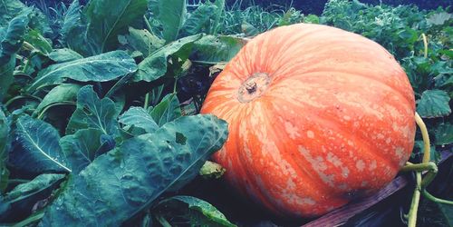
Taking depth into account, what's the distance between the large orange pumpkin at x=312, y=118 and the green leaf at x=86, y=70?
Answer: roughly 0.54 meters
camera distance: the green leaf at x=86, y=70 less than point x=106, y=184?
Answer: nope
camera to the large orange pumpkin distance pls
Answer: roughly 1.28 meters
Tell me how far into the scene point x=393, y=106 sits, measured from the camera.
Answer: roughly 1.30 meters
